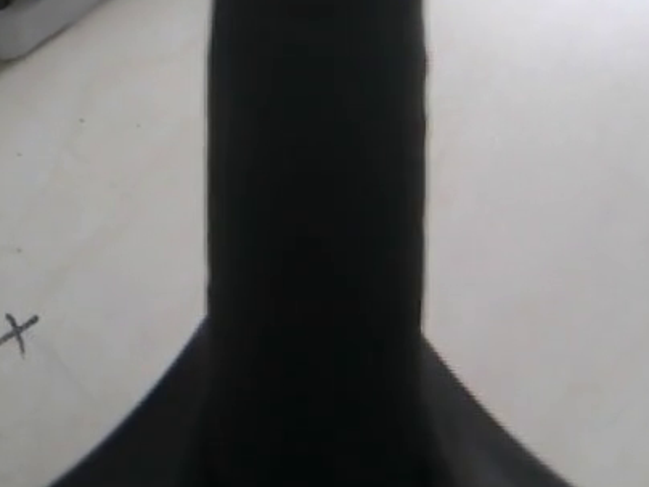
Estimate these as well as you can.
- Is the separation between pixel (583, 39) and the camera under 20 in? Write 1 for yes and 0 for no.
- 1
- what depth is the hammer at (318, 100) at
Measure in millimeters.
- 73 mm
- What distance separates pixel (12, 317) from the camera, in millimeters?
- 176 mm
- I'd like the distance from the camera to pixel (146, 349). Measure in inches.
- 7.2 in
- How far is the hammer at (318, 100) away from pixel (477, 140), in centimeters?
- 15.7 cm
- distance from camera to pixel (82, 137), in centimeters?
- 18.7 cm
